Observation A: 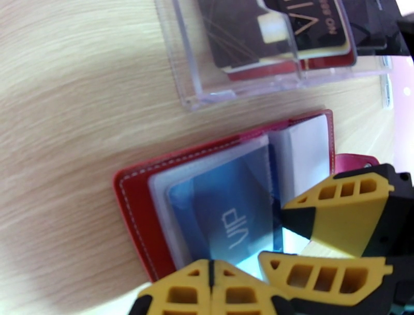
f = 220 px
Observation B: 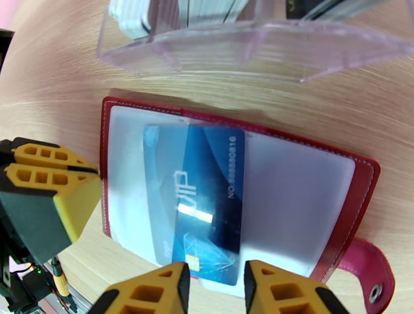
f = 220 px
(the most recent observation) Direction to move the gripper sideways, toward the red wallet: right.
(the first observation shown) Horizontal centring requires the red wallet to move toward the right.
